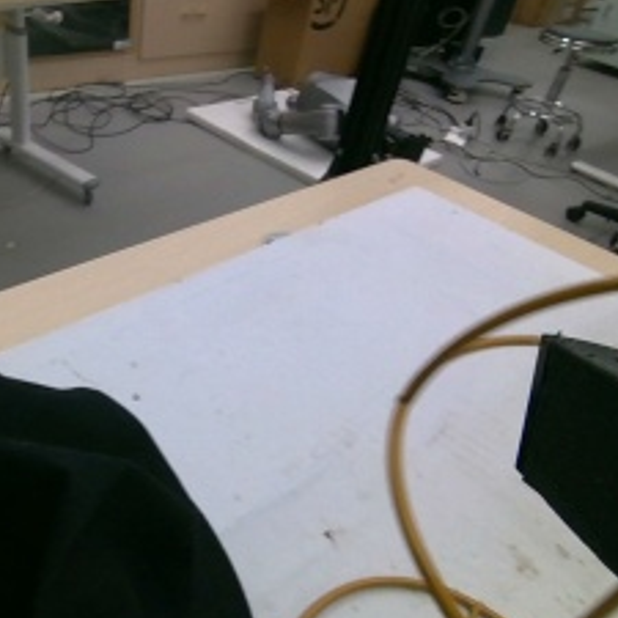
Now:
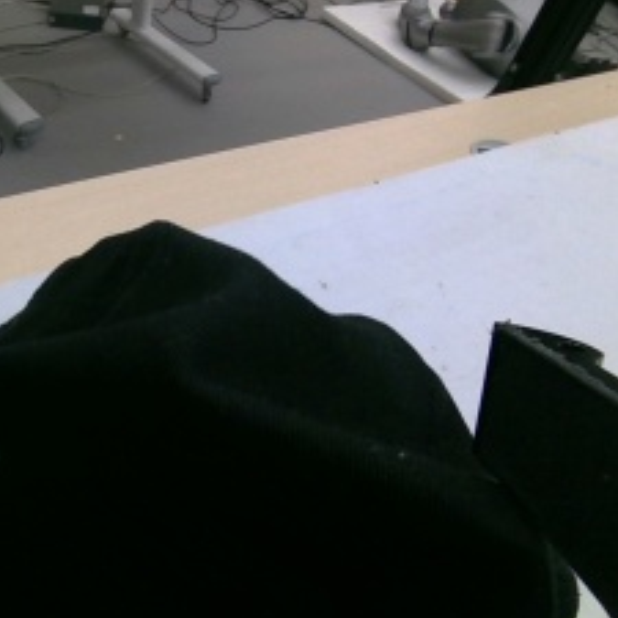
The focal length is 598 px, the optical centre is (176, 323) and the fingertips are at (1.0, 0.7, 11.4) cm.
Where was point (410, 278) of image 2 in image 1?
[199, 350]
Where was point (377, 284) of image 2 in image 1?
[173, 357]
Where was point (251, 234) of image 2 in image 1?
[82, 334]
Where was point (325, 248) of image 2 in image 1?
[136, 336]
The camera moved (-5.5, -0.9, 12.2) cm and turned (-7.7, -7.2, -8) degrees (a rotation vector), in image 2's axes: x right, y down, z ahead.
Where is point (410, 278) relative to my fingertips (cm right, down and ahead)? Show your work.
In image 1: (199, 350)
Lens distortion: small
With the camera's turn undone = (199, 350) rotated by (7.7, 7.2, 8) degrees = (277, 278)
Parallax in x = 277 - 410 = -133 px
Pixels from centre = 277 - 176 = 101 px
Depth = (focal length * move right - pixels from centre * move ahead) / parallax = (598 * (-5.5) - 101 * 12.2) / (-133) = (-3289 - 1232.2) / (-133) = -4521.2 / (-133) = 34.0 cm
Right of the camera = (x - centre x) * depth / focal length = (410 - 176) * 34.0 / 598 = 13.3 cm
Down from the camera = (y - centre y) * depth / focal length = (278 - 323) * 34.0 / 598 = -2.6 cm
From the fingertips = (right, down, depth) - fingertips = (13.3, -2.6, 34.0) - (1.0, 0.7, 11.4) = (12.3, -3.3, 22.6) cm
Would closing now pinch that exact spot? no
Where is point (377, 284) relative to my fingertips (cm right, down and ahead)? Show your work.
In image 1: (173, 357)
Lens distortion: small
With the camera's turn undone = (173, 357) rotated by (7.7, 7.2, 8) degrees = (249, 281)
Parallax in x = 249 - 377 = -128 px
Pixels from centre = 249 - 176 = 73 px
Depth = (focal length * move right - pixels from centre * move ahead) / parallax = (598 * (-5.5) - 73 * 12.2) / (-128) = (-3289 - 890.6) / (-128) = -4179.6 / (-128) = 32.7 cm
Right of the camera = (x - centre x) * depth / focal length = (377 - 176) * 32.7 / 598 = 11.0 cm
Down from the camera = (y - centre y) * depth / focal length = (284 - 323) * 32.7 / 598 = -2.1 cm
From the fingertips = (right, down, depth) - fingertips = (11.0, -2.1, 32.7) - (1.0, 0.7, 11.4) = (10.0, -2.8, 21.3) cm
Would closing now pinch that exact spot? no
